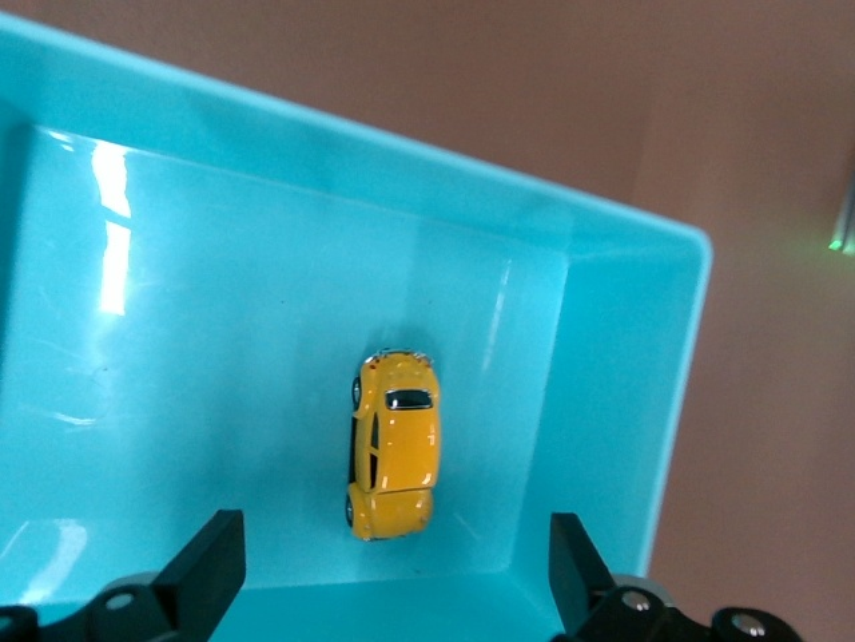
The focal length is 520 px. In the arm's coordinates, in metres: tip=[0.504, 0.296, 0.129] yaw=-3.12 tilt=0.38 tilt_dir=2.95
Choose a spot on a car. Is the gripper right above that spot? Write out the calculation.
Car: pixel (396, 431)
Going straight down, the gripper lands at: (331, 415)
Gap right in the picture ≈ 0.023 m
Gap up in the picture ≈ 0.000 m
Picture right, in the arm's axes = (cos(yaw), sin(yaw)) = (cos(-3.12), sin(-3.12)) = (-1.000, -0.022)
Picture up, in the arm's axes = (-sin(yaw), cos(yaw)) = (0.022, -1.000)
Move = gap right × picture right + gap up × picture up = 0.023 × (-1.000, -0.022) + 0.000 × (0.022, -1.000) = (-0.023, -0.001) m
Goal = tip + move = (0.504, 0.296) + (-0.023, -0.001) = (0.481, 0.295) m
Length of the move = √((-0.023)² + (-0.001)²) = 0.023 m
Lined up (within 0.02 m)? 0.023 ≥ 0.02, so no
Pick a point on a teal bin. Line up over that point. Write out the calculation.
Teal bin: pixel (215, 244)
Going straight down, the gripper lands at: (331, 415)
Gap right in the picture ≈ -0.048 m
Gap up in the picture ≈ 0.089 m
Picture right, in the arm's axes = (cos(yaw), sin(yaw)) = (cos(-3.12), sin(-3.12)) = (-1.000, -0.022)
Picture up, in the arm's axes = (-sin(yaw), cos(yaw)) = (0.022, -1.000)
Move = gap right × picture right + gap up × picture up = -0.048 × (-1.000, -0.022) + 0.089 × (0.022, -1.000) = (0.050, -0.088) m
Goal = tip + move = (0.504, 0.296) + (0.050, -0.088) = (0.554, 0.208) m
Length of the move = √(0.050² + (-0.088)²) = 0.101 m
Lined up before the move (within 0.02 m)? 0.101 ≥ 0.02, so no
